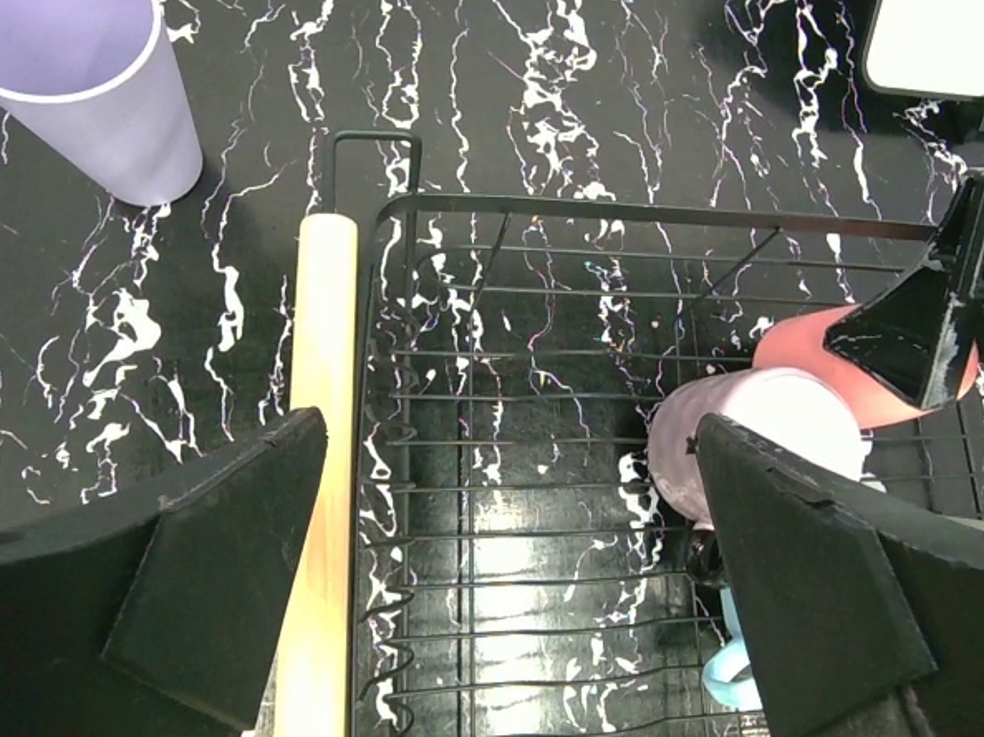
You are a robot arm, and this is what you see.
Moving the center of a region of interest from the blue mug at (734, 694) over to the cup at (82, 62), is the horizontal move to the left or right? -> left
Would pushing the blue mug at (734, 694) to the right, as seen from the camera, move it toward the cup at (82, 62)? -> no
